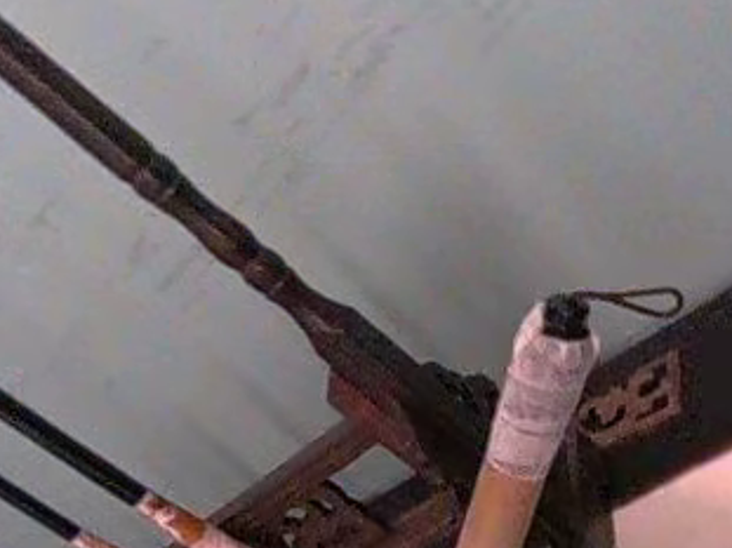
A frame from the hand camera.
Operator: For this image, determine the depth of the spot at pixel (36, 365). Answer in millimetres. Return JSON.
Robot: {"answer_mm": 482}
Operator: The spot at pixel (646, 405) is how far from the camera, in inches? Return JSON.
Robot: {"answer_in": 14}
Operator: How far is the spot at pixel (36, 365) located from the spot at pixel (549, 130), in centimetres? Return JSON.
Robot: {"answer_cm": 29}
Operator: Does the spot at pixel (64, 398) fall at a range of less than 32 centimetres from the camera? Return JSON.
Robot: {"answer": false}
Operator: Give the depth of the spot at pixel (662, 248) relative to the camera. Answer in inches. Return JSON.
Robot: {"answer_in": 15}
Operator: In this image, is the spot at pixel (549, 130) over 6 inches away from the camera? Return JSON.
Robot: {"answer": true}
